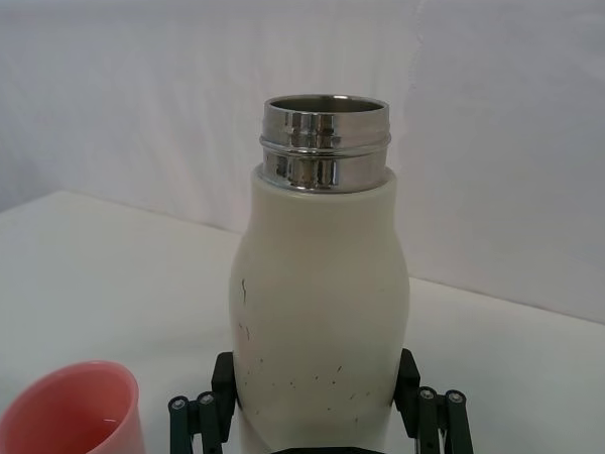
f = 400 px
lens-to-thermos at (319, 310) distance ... 12.0 centimeters.
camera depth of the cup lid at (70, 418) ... 23.2 centimeters.
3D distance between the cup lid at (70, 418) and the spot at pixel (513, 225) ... 38.9 centimeters.
